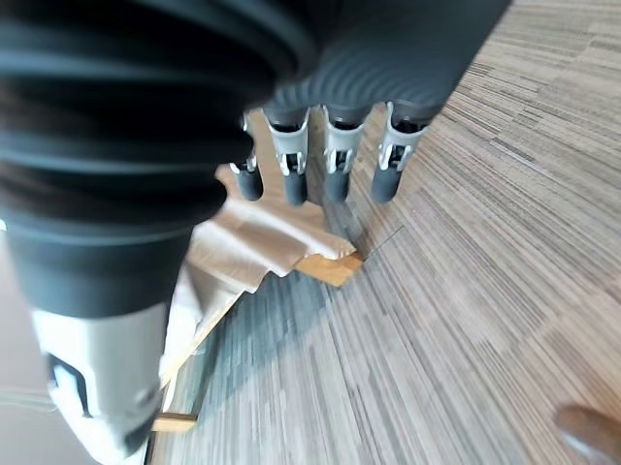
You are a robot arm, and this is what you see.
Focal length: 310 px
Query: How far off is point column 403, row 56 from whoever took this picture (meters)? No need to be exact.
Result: It's about 0.08 meters away.
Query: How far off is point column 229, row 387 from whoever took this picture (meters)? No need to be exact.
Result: It's about 1.22 meters away.
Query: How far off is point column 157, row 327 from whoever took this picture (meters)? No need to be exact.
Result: It's about 0.07 meters away.
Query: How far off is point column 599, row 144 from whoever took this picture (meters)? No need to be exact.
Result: It's about 0.52 meters away.
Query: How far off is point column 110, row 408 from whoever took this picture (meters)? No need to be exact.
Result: It's about 0.07 meters away.
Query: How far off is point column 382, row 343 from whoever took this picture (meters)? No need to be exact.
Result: It's about 0.73 meters away.
